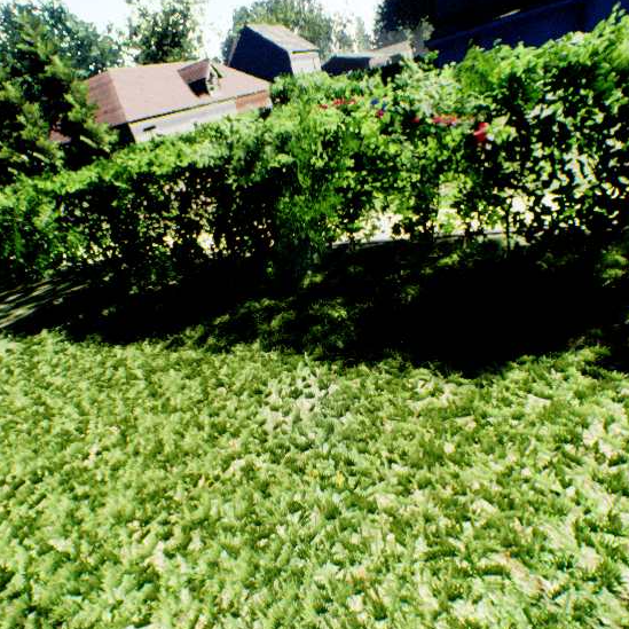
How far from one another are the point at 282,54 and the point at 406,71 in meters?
17.5

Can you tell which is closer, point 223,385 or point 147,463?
point 147,463

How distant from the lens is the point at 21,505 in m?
2.54

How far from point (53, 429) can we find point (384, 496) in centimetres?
296

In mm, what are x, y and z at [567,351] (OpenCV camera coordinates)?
(1781, 263, 2602)

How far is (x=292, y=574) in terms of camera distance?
1709mm

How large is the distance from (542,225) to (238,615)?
3.51 metres

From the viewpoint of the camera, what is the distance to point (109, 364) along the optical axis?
12.8ft

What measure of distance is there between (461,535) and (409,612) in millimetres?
417

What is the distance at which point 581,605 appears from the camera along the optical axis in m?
1.42

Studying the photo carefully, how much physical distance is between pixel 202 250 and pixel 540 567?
14.6 ft

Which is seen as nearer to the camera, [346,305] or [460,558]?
[460,558]

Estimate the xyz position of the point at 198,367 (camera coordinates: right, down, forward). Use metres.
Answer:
(-1.11, 0.51, 3.48)

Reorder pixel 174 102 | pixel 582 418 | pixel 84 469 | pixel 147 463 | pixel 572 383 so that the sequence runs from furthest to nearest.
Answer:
pixel 174 102
pixel 84 469
pixel 147 463
pixel 572 383
pixel 582 418

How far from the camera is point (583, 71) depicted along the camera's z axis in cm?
259

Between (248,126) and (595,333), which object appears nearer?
(595,333)

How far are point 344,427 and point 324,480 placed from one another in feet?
1.20

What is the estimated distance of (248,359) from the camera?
11.1 ft

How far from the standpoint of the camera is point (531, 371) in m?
2.49

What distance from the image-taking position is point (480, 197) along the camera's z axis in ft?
12.0

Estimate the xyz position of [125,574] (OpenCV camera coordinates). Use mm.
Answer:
(-1021, 1406, 1925)

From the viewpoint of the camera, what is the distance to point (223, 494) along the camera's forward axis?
2196 millimetres

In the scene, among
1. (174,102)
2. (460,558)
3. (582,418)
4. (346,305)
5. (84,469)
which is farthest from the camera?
(174,102)
